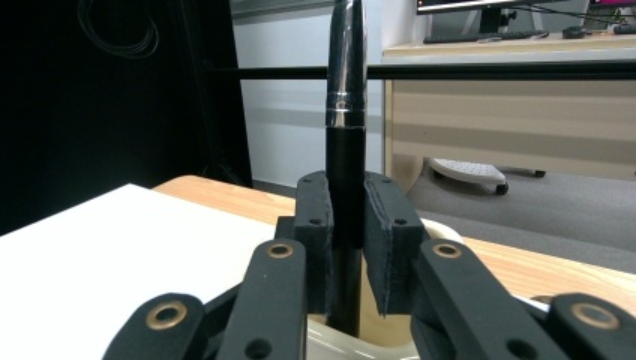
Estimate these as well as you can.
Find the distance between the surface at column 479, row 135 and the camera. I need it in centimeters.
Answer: approx. 119 centimeters
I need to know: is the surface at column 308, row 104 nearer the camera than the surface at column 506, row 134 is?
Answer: no
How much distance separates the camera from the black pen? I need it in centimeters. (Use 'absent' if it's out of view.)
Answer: approx. 10 centimeters
